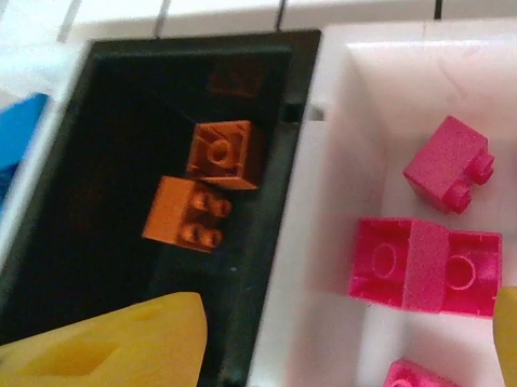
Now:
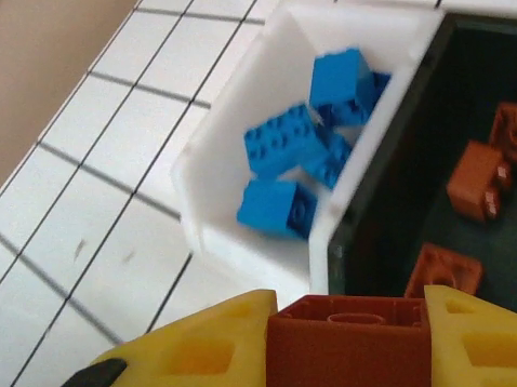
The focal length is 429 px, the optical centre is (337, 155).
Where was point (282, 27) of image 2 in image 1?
out of view
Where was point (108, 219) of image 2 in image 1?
out of view
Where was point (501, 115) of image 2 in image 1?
[200, 137]
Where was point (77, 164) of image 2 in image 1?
out of view
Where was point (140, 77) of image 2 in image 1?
out of view
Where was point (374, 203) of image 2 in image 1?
[23, 287]
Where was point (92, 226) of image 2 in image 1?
out of view
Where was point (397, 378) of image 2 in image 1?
moved
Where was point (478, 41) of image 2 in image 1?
[130, 68]
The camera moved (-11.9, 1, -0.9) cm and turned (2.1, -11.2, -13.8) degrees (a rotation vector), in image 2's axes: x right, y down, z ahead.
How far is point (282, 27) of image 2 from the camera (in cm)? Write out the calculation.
Same point in image 1: out of view, so can't triangulate
Depth ~ 29.0 cm
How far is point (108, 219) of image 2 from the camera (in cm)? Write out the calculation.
Same point in image 1: out of view, so can't triangulate
Depth ~ 38.1 cm
